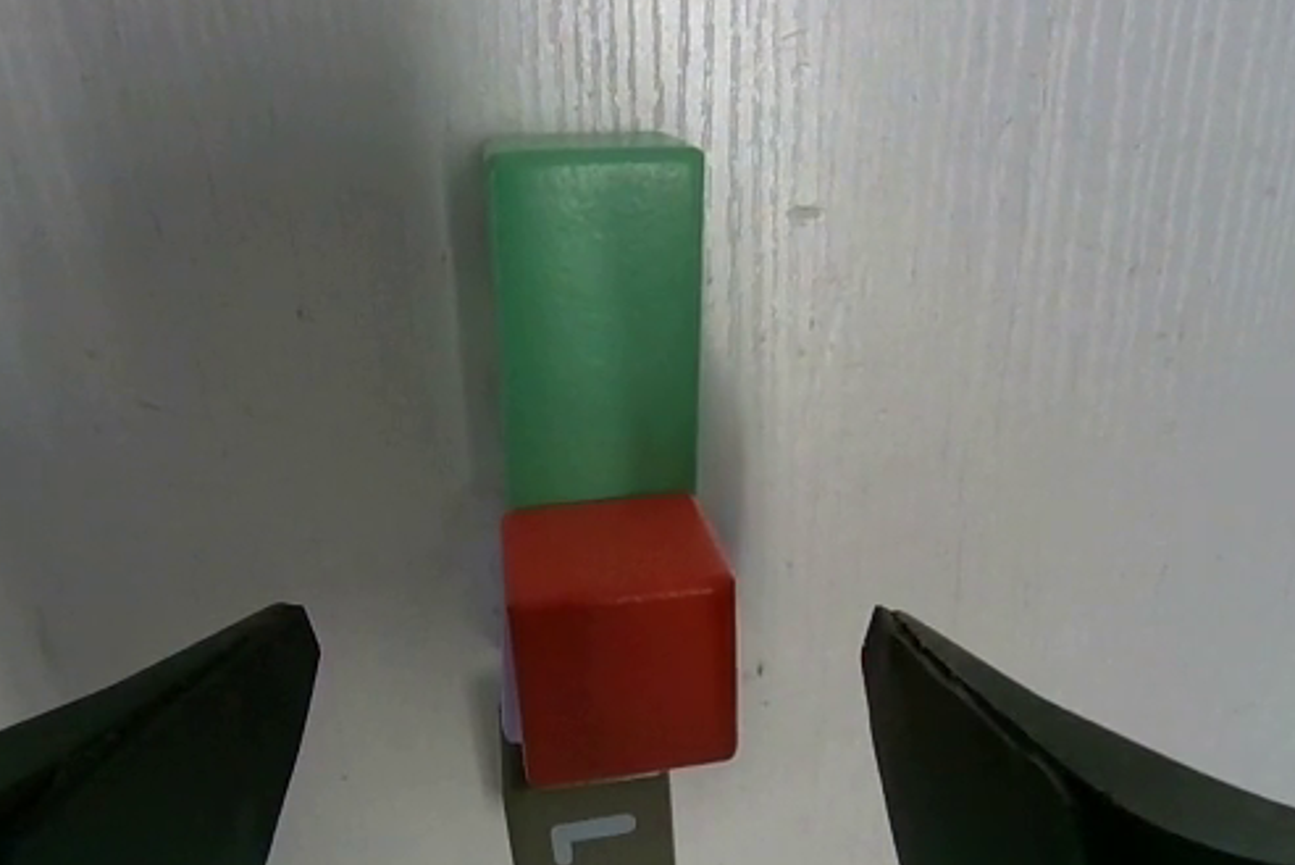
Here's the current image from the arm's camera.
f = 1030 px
Prompt: Does the red cube at [621, 584] fit in 2 inches of space side to side?
Response: yep

Prompt: The green bar at [592, 211] — how wide is it in reality?
Response: 1.1 inches

Prompt: Length of the straight line joining the red cube at [621, 584] and the green bar at [592, 211]?
Response: 2.0 inches

Prompt: What is the longest measurement of the green bar at [592, 211]?
Response: 2.0 inches

Prompt: How far from the camera would you say the green bar at [592, 211] is?
Response: 5.5 inches

